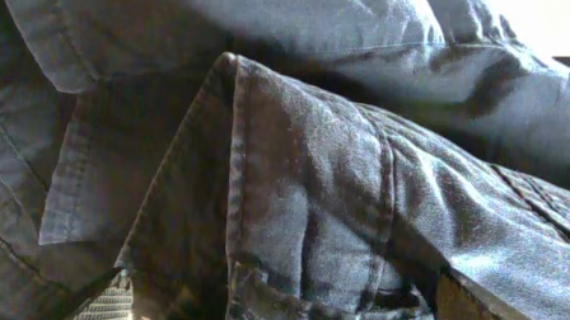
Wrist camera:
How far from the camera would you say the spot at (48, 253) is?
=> around 18.8 cm
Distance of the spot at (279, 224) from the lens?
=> around 10.3 cm
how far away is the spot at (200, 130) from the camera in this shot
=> around 12.5 cm
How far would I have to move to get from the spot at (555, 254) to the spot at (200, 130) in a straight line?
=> around 10.8 cm
